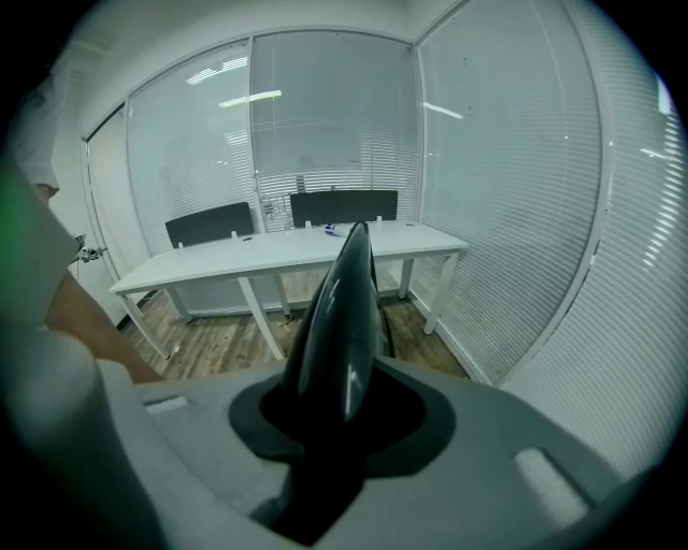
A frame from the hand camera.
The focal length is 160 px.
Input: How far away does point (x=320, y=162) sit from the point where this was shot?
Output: 39.0 in
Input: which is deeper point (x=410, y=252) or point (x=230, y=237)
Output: Point (x=230, y=237)
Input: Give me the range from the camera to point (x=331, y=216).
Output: 45.2 in
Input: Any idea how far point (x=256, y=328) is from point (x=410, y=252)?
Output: 53.9 in
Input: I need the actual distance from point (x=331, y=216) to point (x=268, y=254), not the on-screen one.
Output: 23.1 in
